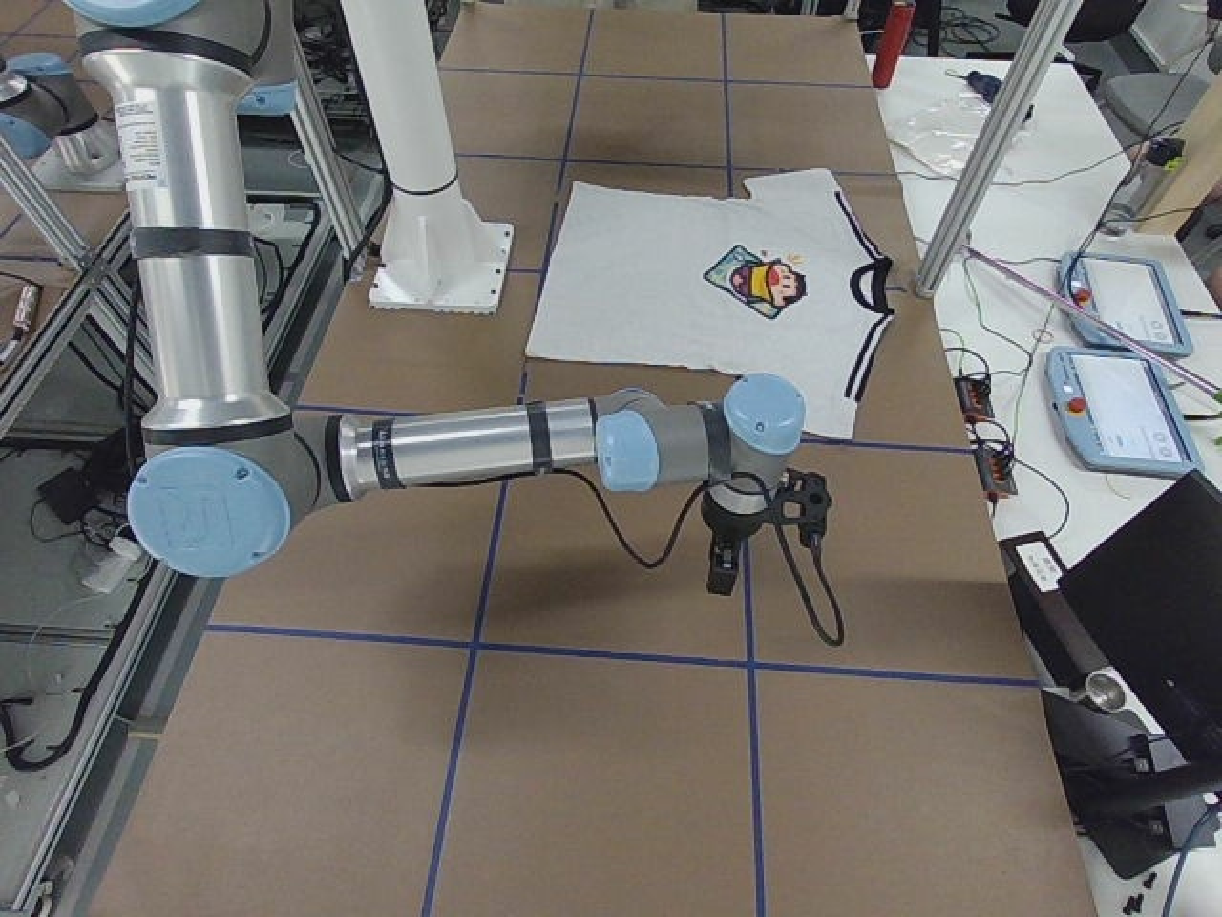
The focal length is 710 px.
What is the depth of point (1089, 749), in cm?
99.5
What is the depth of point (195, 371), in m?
0.57
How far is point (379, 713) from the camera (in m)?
0.97
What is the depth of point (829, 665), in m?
1.01
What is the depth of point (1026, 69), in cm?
105.8
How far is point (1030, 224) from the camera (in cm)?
174.4
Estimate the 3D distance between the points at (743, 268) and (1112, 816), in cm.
109.8
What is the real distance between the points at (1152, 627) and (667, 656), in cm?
61.4
